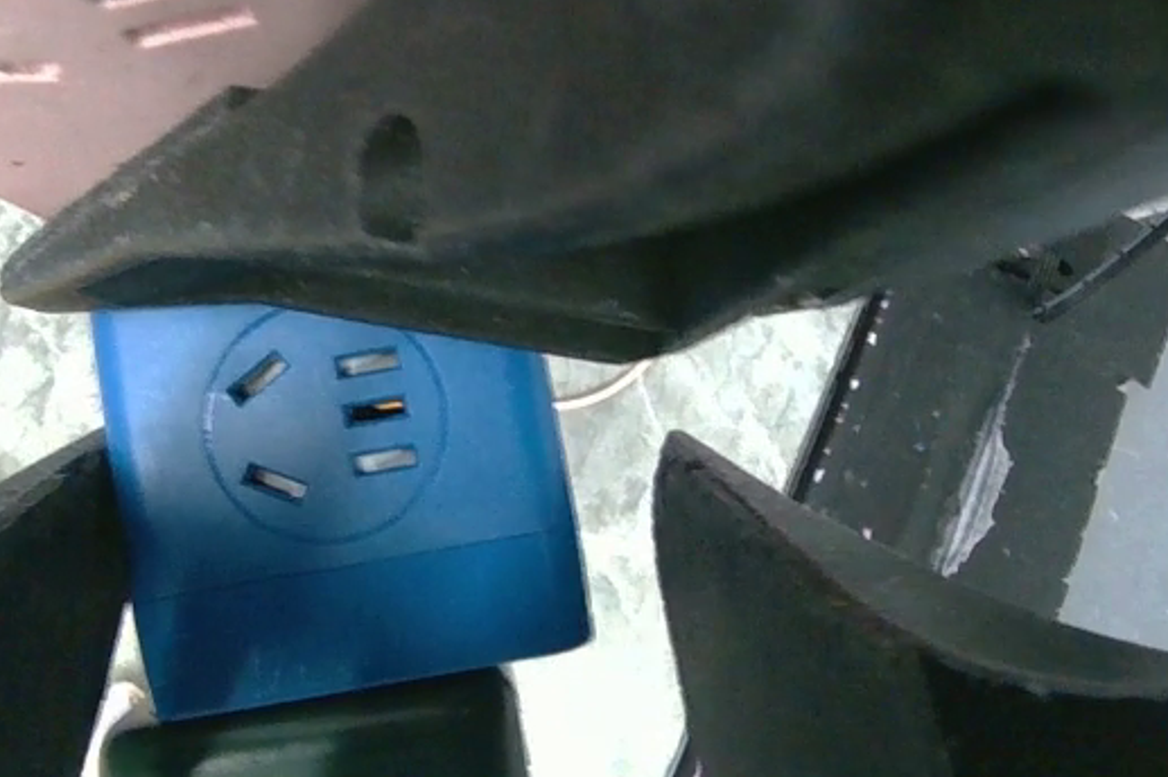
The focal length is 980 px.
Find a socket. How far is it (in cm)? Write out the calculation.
Pixel: (340, 470)
Opposite edges: (127, 518), (559, 447)
Apparent size = √((559 − 127)² + (518 − 447)²) = 438 px
Physical size ≈ 5.5 cm
Distance from the camera = focal length × physical size ÷ apparent size = 980 × 5.5 ÷ 438 = 12.3 cm
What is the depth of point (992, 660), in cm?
6.3
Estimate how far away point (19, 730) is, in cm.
10.1
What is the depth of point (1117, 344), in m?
0.412
